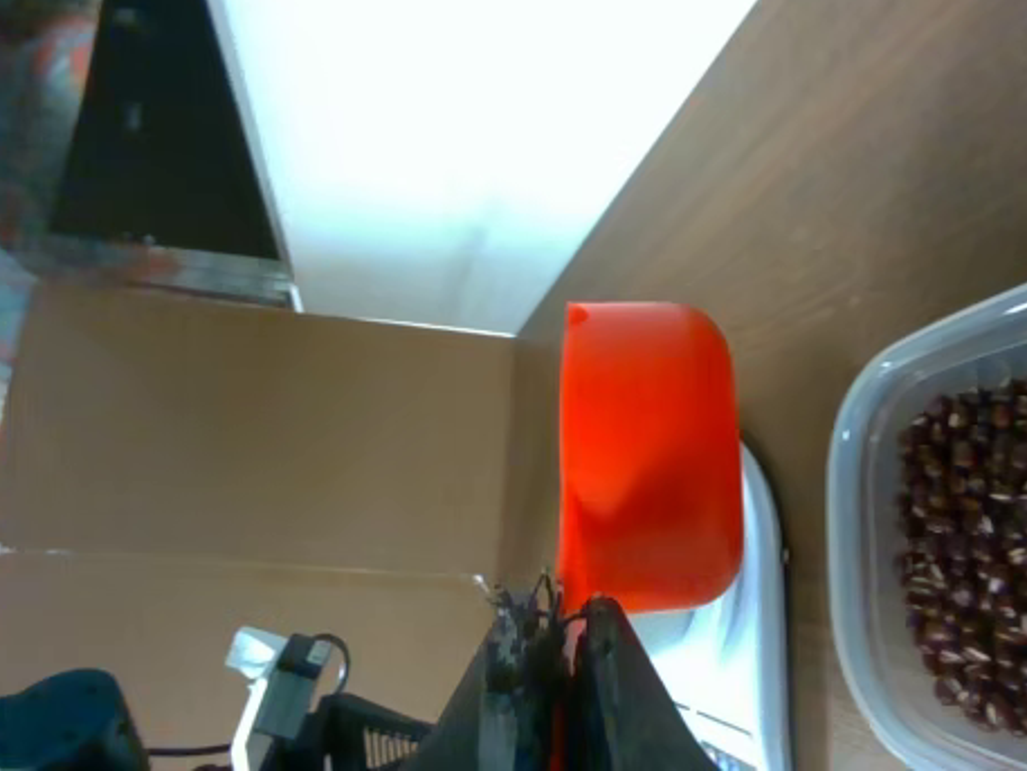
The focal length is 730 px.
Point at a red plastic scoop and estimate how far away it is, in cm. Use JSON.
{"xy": [650, 547], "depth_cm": 11.4}
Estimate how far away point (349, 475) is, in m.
1.188
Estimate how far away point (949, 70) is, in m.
0.311
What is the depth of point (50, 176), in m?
1.528
